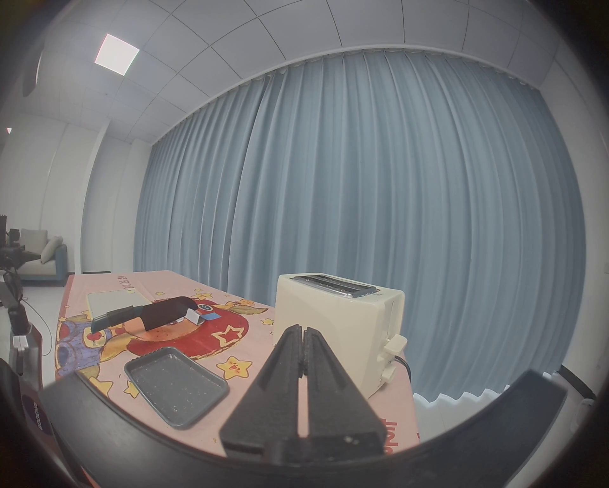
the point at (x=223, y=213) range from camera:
130 cm
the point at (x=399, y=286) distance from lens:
81 cm
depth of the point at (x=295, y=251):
103 cm
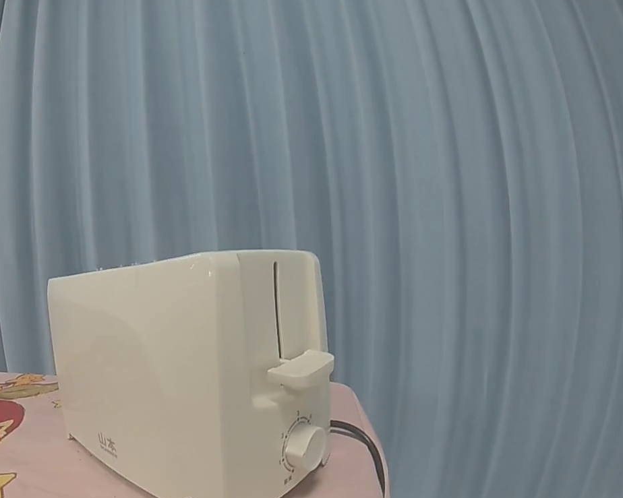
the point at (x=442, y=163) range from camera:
95 cm
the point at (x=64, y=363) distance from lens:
23 cm
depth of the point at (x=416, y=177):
95 cm
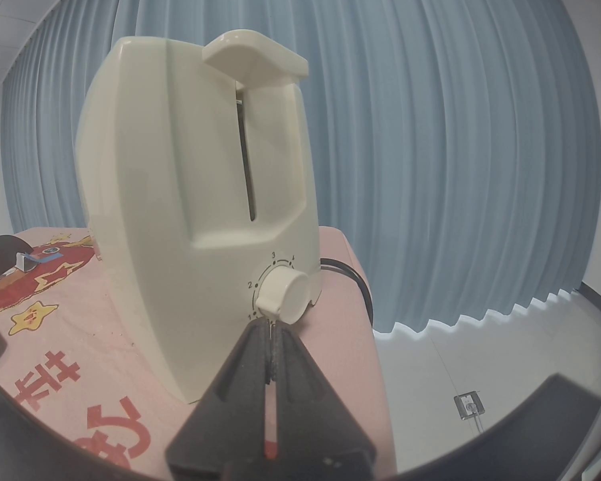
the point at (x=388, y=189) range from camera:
80 cm
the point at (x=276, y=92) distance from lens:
10 cm
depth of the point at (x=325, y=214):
85 cm
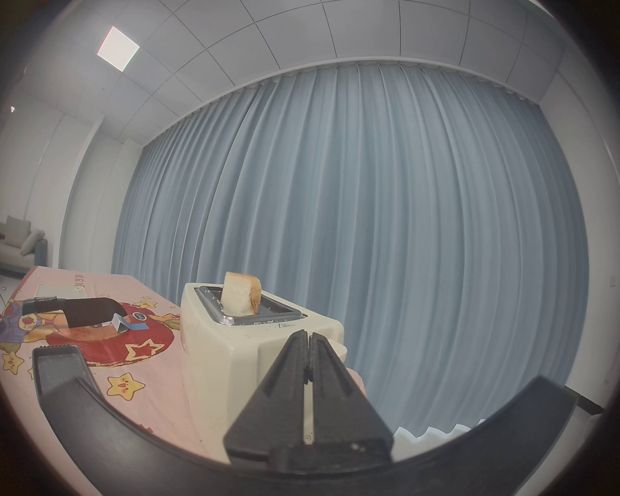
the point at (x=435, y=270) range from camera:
60 cm
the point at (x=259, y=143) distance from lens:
112 cm
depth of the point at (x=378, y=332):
72 cm
